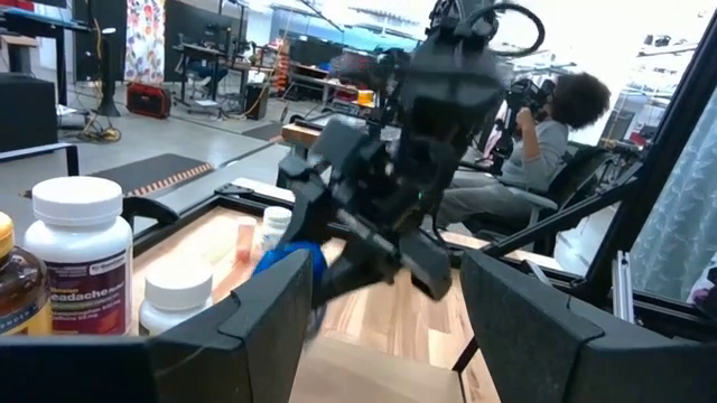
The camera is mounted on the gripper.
- Say how far the tool tip is from the white cap seen at (75, 200). I need it in centimeters.
- Looks like 24.3 cm.
- Check: the white bottle seen at (177, 283) lies to the left of the end effector? Answer yes or no.
- Yes.
- camera to the white bottle seen at (177, 283) distance pls
I need it in centimeters.
- It's about 24.1 cm away.
